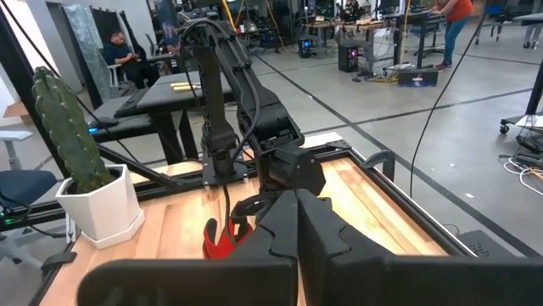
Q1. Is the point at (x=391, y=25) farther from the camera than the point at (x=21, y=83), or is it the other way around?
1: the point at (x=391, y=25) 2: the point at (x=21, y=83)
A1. 1

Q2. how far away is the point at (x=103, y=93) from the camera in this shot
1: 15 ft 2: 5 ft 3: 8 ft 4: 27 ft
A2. 1

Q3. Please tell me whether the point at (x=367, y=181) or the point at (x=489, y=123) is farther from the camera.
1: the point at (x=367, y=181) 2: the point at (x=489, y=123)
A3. 2

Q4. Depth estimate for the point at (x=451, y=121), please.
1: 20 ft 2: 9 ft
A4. 2

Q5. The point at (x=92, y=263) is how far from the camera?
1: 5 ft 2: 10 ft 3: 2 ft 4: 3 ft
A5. 3

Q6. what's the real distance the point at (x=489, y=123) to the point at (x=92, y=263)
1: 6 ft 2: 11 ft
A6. 2

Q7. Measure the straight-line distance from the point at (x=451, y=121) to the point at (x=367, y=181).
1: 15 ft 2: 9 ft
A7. 2

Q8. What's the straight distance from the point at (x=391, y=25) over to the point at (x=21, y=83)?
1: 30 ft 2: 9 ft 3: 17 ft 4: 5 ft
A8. 3

